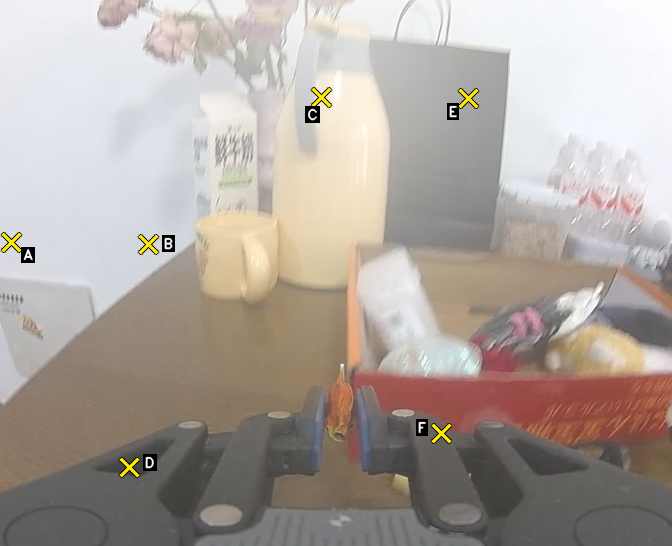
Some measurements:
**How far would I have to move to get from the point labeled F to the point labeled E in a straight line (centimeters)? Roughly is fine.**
54

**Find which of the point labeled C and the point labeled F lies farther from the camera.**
point labeled C

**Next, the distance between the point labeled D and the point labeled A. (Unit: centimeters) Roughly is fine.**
111

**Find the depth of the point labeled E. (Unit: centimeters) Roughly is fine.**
52

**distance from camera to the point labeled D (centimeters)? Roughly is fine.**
7

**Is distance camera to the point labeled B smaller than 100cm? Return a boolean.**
True

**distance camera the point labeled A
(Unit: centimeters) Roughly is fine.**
82

